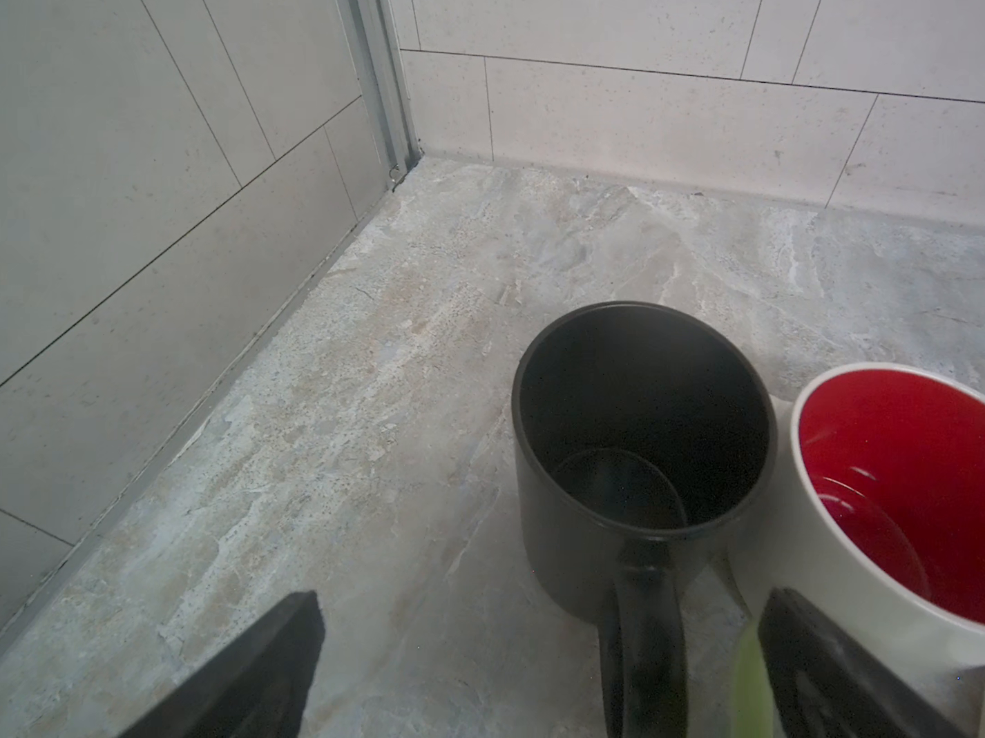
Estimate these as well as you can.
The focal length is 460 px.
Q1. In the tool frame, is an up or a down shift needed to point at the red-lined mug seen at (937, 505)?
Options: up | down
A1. down

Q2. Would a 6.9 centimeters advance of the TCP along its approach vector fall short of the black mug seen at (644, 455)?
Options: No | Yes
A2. Yes

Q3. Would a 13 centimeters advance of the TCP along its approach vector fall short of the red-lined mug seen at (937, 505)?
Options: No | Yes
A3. No

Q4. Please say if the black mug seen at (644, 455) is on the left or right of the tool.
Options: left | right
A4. right

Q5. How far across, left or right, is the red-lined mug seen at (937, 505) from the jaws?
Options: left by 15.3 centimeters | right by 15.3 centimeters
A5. right by 15.3 centimeters

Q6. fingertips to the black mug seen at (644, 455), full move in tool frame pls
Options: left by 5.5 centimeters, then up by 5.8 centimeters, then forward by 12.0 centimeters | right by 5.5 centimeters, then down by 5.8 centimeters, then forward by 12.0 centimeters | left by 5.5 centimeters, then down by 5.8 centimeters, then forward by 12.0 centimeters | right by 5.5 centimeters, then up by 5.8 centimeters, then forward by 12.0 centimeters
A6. right by 5.5 centimeters, then down by 5.8 centimeters, then forward by 12.0 centimeters

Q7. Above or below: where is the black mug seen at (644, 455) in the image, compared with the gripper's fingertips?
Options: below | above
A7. above

